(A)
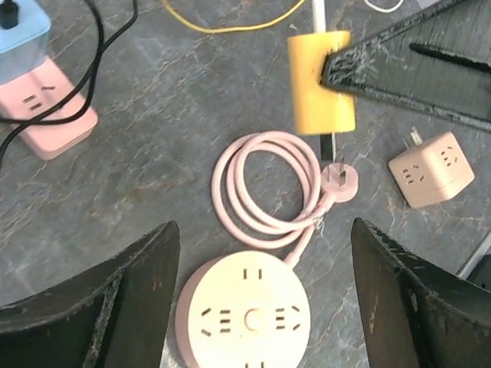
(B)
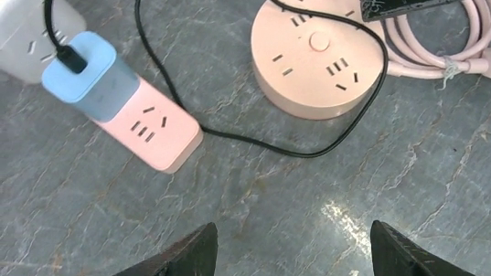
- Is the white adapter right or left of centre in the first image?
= right
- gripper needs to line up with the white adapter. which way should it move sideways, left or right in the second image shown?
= left
